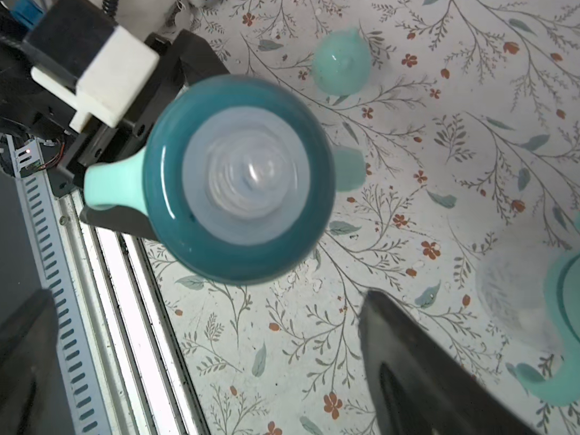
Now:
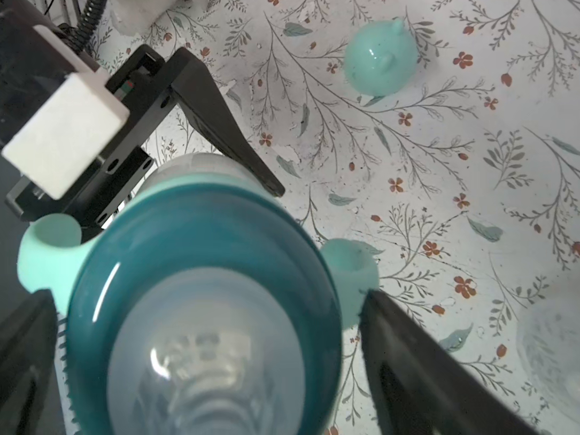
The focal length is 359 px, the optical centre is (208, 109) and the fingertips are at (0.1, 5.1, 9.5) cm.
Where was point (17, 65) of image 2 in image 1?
[81, 23]
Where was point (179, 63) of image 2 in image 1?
[184, 41]
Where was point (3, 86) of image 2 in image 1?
[73, 38]
